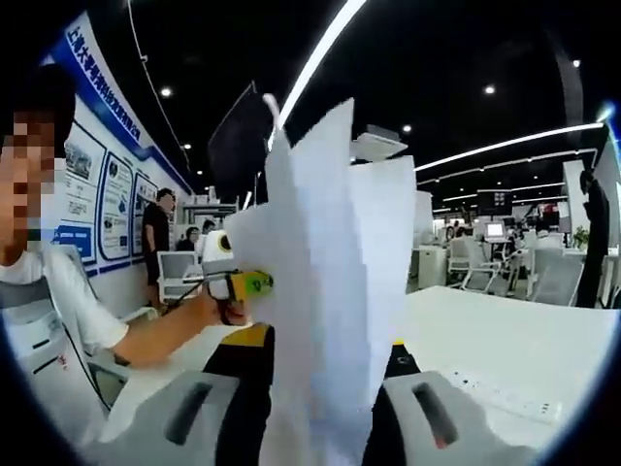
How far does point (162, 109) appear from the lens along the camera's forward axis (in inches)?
75.60

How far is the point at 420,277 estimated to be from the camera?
3.25 m

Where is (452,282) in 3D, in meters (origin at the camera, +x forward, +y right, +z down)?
(3.016, 2.590, 0.847)

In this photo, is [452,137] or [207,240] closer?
[207,240]

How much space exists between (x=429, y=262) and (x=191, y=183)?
5.90 metres

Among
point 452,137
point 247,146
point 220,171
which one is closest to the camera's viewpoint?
point 247,146

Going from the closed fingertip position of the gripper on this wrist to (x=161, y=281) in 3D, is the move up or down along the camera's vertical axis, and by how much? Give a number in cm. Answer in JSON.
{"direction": "down", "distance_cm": 40.5}

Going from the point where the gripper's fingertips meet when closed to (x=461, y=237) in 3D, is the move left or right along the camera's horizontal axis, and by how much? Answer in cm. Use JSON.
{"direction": "right", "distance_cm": 246.9}

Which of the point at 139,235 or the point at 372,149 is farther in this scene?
the point at 372,149

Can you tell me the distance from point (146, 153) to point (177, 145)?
1.49 metres

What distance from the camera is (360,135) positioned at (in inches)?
108.04

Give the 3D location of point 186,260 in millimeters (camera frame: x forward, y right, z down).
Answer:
(1710, -1203, 242)

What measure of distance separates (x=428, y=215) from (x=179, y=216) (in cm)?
759.1

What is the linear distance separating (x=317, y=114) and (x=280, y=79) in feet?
3.10

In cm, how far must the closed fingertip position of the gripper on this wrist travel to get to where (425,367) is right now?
35.1

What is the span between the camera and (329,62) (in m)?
1.72

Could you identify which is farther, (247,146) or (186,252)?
(186,252)

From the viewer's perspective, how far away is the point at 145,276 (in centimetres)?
214.1

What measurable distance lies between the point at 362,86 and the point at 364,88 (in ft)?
0.16

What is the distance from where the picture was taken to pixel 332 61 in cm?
169.7

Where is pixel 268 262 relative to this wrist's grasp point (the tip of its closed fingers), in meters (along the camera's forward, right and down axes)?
(0.051, -0.049, -0.031)

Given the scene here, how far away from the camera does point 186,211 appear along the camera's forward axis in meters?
4.67

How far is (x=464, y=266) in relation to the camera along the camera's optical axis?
8.683 feet

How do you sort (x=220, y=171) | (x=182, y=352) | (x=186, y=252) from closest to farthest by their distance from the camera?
1. (x=182, y=352)
2. (x=220, y=171)
3. (x=186, y=252)

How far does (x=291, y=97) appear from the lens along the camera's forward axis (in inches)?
75.65

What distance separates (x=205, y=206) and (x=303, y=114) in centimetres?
311.4

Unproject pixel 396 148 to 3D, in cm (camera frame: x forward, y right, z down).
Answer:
(298.4, 142.8, -146.8)
